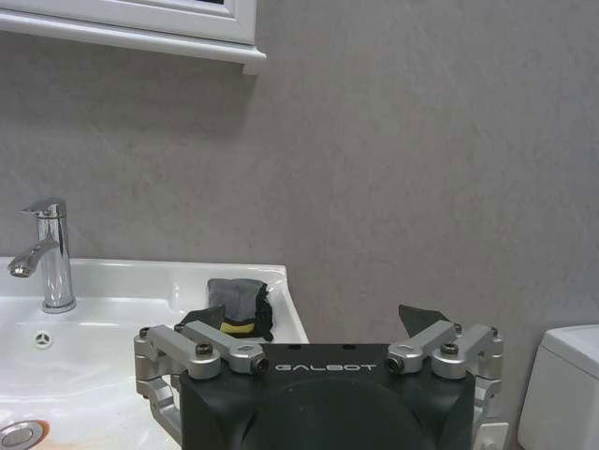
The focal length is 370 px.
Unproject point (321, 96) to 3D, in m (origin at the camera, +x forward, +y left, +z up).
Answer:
(0.701, -0.053, 0.252)

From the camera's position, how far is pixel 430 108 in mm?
744

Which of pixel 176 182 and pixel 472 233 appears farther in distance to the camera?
pixel 472 233

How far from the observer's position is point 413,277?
2.715 ft

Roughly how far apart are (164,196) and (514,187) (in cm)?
75.7

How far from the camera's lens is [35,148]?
0.629 meters

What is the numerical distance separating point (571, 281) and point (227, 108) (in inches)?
36.31

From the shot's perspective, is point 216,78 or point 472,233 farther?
point 472,233

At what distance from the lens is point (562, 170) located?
829 millimetres

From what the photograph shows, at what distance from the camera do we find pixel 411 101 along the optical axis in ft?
2.408

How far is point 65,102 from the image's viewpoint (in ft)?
2.040

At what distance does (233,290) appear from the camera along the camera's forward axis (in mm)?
636

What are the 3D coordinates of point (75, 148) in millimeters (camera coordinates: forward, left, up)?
(641, 388, 138)

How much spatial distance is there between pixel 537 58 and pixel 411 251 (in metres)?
0.486

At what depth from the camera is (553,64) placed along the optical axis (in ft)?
2.523

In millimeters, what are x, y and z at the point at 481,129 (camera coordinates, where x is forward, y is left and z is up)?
(774, -402, 207)

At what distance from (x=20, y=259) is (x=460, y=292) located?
0.860 m

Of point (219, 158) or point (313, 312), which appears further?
point (313, 312)

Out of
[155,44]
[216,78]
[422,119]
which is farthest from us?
[422,119]

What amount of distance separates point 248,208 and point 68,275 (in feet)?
1.100

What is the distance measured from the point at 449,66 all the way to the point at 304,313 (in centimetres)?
59.8

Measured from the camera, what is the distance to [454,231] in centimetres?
81.7

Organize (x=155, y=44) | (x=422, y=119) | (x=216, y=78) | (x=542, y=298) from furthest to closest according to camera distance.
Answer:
(x=542, y=298), (x=422, y=119), (x=216, y=78), (x=155, y=44)
